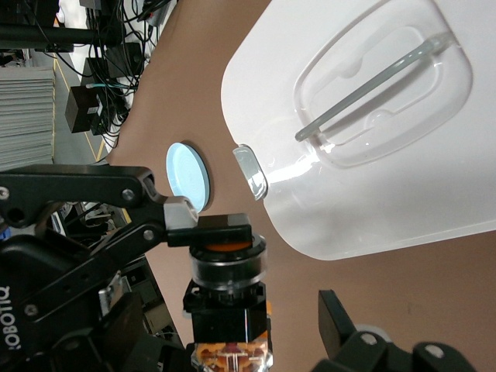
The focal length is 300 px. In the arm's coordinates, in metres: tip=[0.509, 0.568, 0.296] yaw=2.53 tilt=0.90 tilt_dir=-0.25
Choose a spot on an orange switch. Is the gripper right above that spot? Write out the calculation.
Orange switch: pixel (229, 267)
Where the gripper would land: (367, 212)
Offset right in the image: about -0.016 m
Offset up in the image: about 0.004 m
Image right, in the arm's axes = (cos(yaw), sin(yaw)) = (cos(2.53), sin(2.53)) = (-0.819, 0.574)
Image up, in the arm's axes = (-sin(yaw), cos(yaw)) = (-0.574, -0.819)
Move = offset right * image right + offset up * image up = -0.016 * (-0.819, 0.574) + 0.004 * (-0.574, -0.819) = (0.011, -0.012) m
Target = tip + move = (0.509, 0.568) + (0.011, -0.012) = (0.520, 0.556) m
Distance to move = sqrt(0.011^2 + (-0.012)^2) = 0.016 m
Lined up (within 0.02 m)? 0.016 < 0.02, so yes
